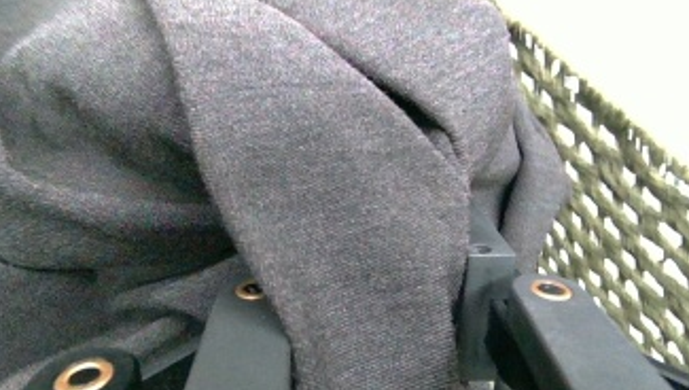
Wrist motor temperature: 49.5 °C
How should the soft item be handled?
Pinch a fold gently and lift slowly so it doesn't snag.

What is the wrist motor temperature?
49.5 °C

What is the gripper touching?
Grey fabric

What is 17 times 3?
51

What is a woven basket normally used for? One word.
Storage

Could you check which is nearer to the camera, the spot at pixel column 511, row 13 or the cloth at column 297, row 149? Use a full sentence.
The spot at pixel column 511, row 13 and the cloth at column 297, row 149 differ in depth, and the closer of them is the cloth at column 297, row 149.

